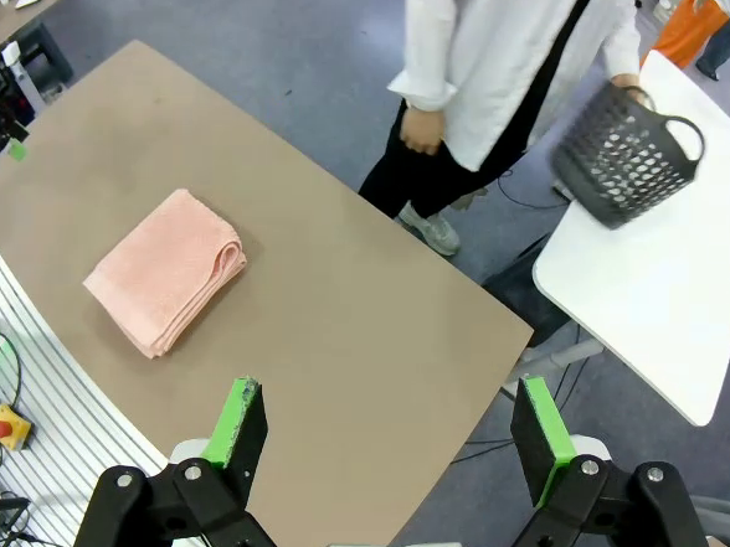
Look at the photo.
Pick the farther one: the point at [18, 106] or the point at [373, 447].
The point at [18, 106]
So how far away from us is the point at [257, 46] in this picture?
214.0 centimeters
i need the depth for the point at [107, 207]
79.4 centimeters
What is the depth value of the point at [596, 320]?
85.6 centimeters
